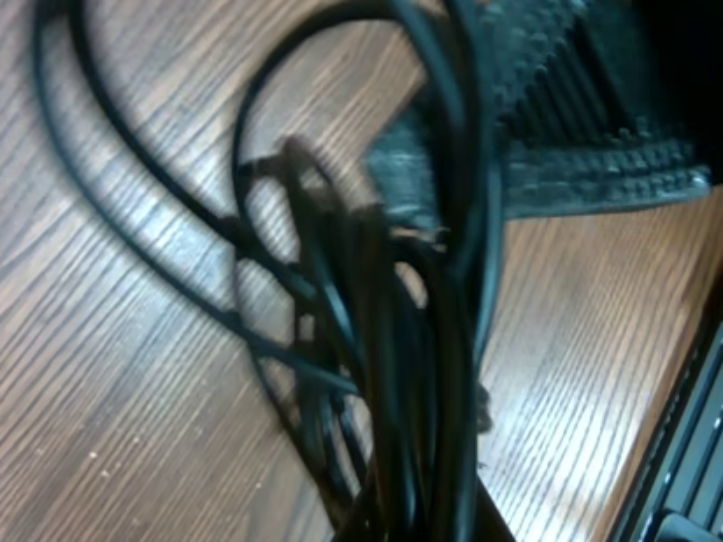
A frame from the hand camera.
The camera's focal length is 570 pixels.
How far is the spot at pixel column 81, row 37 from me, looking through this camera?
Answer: 31.8 cm
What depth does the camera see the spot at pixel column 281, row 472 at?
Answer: 30.7 cm
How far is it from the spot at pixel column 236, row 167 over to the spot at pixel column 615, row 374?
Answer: 26.3 cm
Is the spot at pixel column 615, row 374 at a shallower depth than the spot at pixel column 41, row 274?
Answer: no
